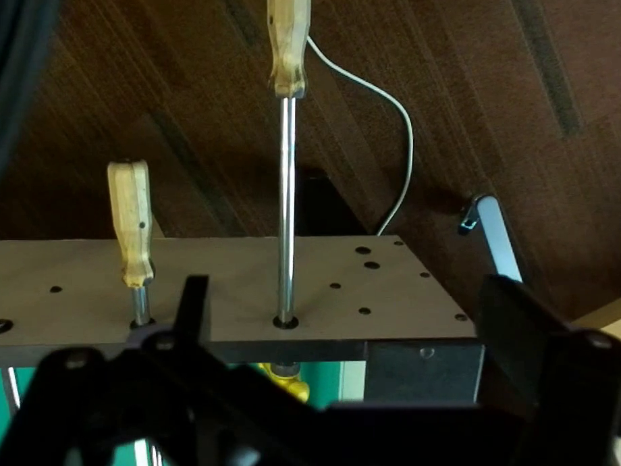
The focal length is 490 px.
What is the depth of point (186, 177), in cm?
133.9
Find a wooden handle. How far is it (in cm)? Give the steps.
Position in the image: (126, 174)
Edges: (126, 162), (139, 286)
Size in pixels = sqrt((139 - 126)^2 + (286 - 162)^2) = 125 px
Real size: about 12.4 cm
Depth = focal length * real size / size in pixels = 490 * 12.4 / 125 = 48.6 cm
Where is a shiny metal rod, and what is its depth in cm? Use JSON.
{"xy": [288, 103], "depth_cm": 43.6}
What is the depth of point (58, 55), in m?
1.218
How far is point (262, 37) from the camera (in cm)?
122.4
